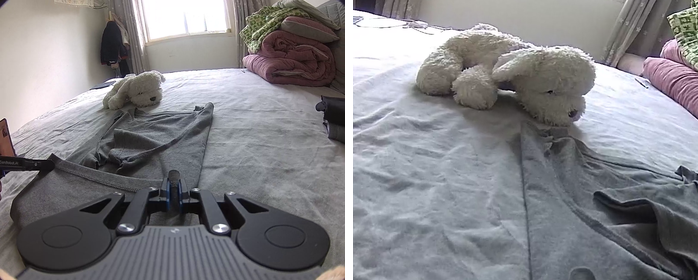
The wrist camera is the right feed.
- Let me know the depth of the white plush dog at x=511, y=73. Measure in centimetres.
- 46.0 centimetres
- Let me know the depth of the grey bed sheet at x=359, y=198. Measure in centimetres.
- 22.6 centimetres
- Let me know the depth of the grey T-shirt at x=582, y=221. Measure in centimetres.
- 25.8 centimetres
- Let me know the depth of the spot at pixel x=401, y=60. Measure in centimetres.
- 67.1 centimetres
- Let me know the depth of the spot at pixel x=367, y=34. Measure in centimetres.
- 96.6 centimetres
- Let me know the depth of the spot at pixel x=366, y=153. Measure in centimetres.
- 28.9 centimetres
